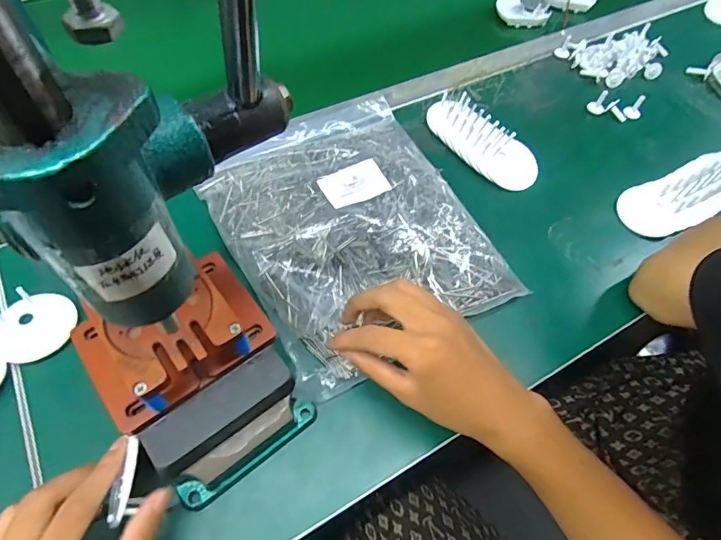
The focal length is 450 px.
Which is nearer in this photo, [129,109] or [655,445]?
[129,109]

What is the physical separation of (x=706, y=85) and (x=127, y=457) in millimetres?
797

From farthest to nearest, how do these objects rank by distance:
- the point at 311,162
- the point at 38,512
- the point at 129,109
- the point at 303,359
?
the point at 311,162
the point at 303,359
the point at 38,512
the point at 129,109

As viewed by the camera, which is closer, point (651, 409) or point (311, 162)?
point (311, 162)

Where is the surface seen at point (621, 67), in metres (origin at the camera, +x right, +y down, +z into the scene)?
(0.351, -0.273, 0.603)

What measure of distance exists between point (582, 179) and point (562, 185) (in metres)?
0.030

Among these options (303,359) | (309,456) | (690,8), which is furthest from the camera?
(690,8)

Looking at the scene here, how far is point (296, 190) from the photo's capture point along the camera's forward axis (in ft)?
1.367

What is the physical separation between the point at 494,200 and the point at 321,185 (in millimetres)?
193

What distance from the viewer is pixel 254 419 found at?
12.75 inches

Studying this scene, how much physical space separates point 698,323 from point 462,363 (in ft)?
0.692

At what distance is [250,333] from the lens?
0.314 metres

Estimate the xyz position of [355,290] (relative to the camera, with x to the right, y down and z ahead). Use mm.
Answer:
(-5, 18, 391)

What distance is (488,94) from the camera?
0.568 m

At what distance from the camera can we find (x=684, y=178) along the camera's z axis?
0.476 m

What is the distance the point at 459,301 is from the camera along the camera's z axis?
0.395 m

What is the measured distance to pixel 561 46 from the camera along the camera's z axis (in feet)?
2.054

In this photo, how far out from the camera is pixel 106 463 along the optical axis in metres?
0.281

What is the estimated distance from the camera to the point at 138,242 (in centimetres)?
16.2

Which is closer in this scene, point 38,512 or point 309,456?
point 38,512

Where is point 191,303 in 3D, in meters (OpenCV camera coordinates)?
(-0.107, 0.021, 0.283)

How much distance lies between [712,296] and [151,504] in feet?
1.367

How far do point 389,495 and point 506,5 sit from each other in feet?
2.269
